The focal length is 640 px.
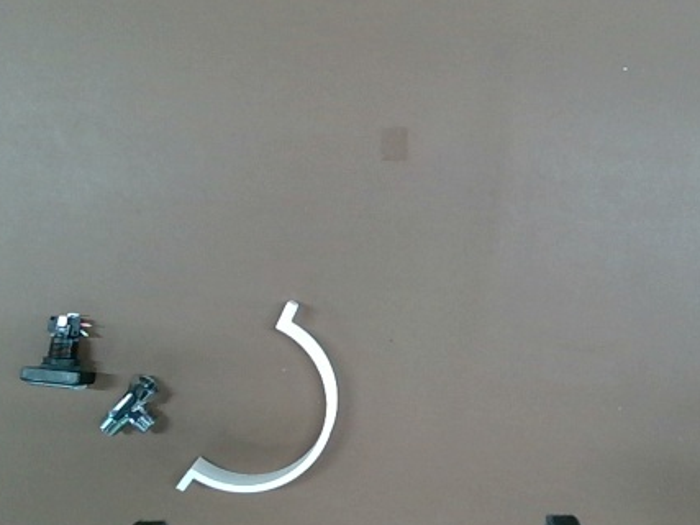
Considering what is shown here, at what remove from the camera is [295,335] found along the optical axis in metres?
0.560

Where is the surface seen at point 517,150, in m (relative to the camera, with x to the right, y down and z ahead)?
(0.147, -0.099, 0.554)

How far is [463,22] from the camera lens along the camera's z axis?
0.555m

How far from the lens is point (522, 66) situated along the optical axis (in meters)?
0.552

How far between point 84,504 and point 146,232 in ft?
0.839

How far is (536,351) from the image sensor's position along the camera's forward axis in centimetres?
55.7

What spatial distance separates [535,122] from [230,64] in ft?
0.888

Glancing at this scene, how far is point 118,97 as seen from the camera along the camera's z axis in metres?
0.576

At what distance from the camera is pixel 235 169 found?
571 mm

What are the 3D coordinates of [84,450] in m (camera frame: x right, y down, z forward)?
(-0.240, 0.171, 0.586)

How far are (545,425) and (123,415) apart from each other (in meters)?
0.375

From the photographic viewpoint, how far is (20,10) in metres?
0.580

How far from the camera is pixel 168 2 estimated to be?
57.1 centimetres

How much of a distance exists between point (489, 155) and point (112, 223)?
1.108ft

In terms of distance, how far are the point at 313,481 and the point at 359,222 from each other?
0.782ft

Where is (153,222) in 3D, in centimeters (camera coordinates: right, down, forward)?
(-17.2, -3.5, 57.7)

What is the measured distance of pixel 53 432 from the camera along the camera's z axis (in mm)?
587

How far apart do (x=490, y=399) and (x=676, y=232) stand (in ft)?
0.733
